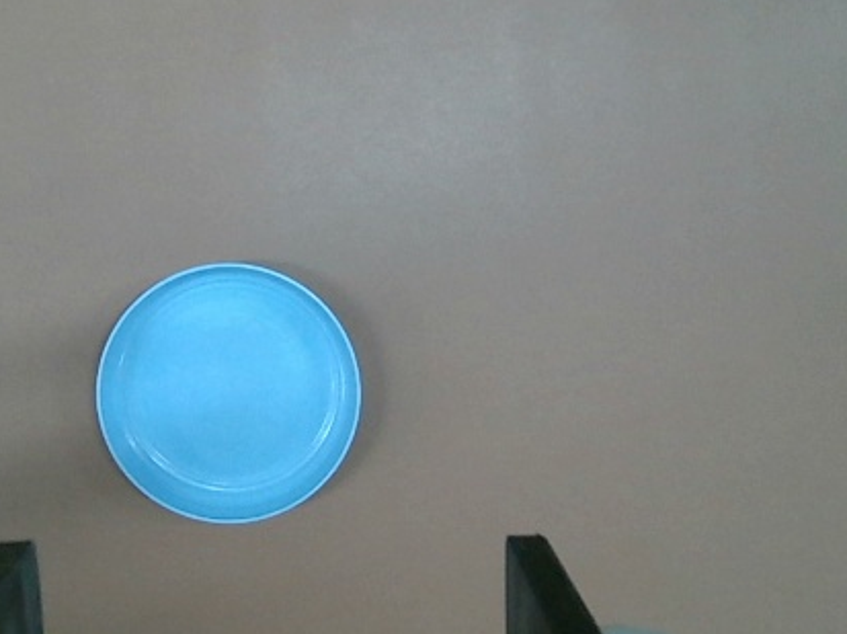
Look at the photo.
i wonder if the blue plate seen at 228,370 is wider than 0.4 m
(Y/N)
N
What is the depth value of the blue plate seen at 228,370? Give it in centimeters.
61.1 cm
